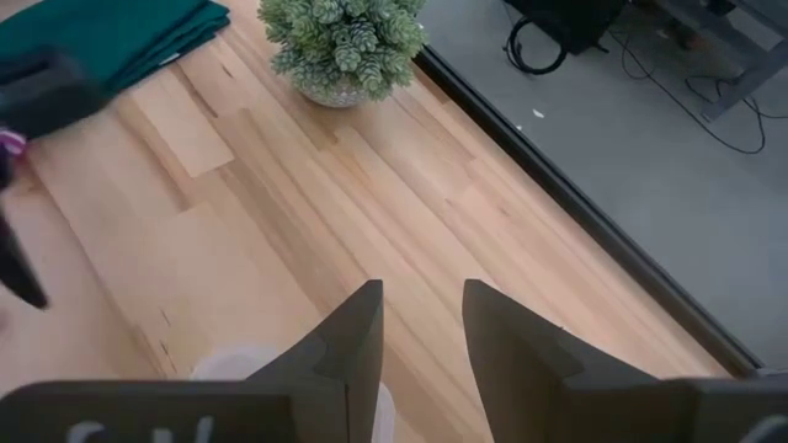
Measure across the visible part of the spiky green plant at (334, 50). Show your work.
Real size ≈ 12.3 cm
Endpoints: (281, 50), (420, 50)
Apparent size = 420 − 281 = 139 px
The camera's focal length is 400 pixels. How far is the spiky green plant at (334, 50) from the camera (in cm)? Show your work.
Distance = focal length × real size ÷ apparent size = 400 × 12.3 ÷ 139 = 35.4 cm
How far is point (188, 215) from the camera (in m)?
0.329
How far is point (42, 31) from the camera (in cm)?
36.5
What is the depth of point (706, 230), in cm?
175.6
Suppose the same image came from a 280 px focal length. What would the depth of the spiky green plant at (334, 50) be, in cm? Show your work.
Distance = focal length × real size ÷ apparent size = 280 × 12.3 ÷ 139 = 24.8 cm
